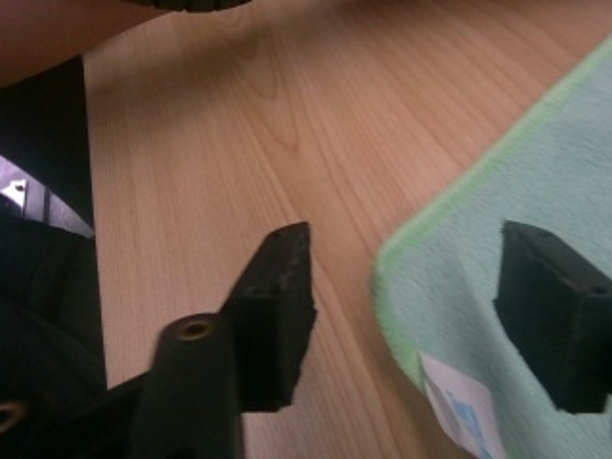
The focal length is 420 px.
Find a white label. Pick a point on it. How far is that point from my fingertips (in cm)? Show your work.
Where the fingertips would meet: pixel (403, 253), depth ≈ 11.2 cm
White label: pixel (459, 396), depth ≈ 12.6 cm
Ahead = object depth - fingertip depth = 12.6 - 11.2 = 1.4 cm
Right of the fingertips ≈ 1.8 cm
Down from the fingertips ≈ 4.4 cm
Straight-line distance = √(ahead² + right² + down²) = √(1.4² + 1.8² + 4.4²) = 5.0 cm
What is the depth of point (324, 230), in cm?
16.4
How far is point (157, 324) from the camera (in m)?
0.159
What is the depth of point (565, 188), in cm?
15.3
